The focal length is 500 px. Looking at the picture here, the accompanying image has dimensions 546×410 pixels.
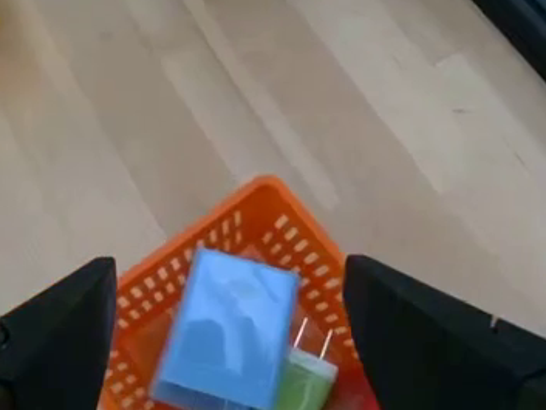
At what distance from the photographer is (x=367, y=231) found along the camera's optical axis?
28.0 centimetres

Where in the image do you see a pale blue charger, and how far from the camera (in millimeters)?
[226, 331], 197 millimeters

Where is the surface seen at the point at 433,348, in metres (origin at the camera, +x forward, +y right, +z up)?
(0.079, 0.023, -0.021)

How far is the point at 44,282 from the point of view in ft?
0.801

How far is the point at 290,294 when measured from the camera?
0.204 m

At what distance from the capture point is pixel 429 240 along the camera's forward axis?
284mm

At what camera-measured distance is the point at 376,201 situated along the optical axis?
286mm

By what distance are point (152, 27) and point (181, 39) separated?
0.020 metres

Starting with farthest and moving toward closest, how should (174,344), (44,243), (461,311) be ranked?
(44,243) → (174,344) → (461,311)

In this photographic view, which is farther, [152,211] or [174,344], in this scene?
[152,211]

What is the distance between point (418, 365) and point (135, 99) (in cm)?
23.8

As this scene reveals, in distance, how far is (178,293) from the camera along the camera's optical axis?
242mm

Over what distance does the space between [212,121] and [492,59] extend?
0.174 meters

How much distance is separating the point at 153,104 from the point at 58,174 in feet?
0.221

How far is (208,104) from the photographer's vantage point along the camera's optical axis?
28.6cm

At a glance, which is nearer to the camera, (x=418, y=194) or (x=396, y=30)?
(x=418, y=194)

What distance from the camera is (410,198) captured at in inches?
11.39

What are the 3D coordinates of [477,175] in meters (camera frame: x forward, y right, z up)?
(0.300, 0.111, 0.017)
